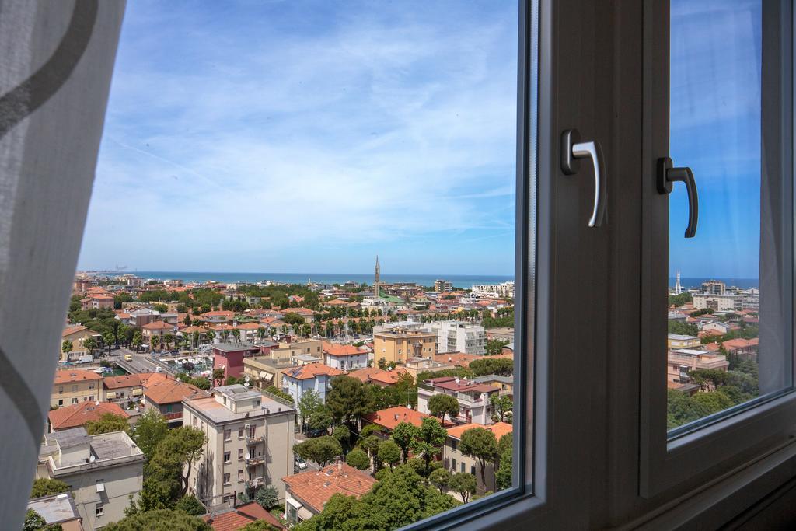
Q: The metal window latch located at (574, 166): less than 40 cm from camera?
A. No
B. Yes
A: A
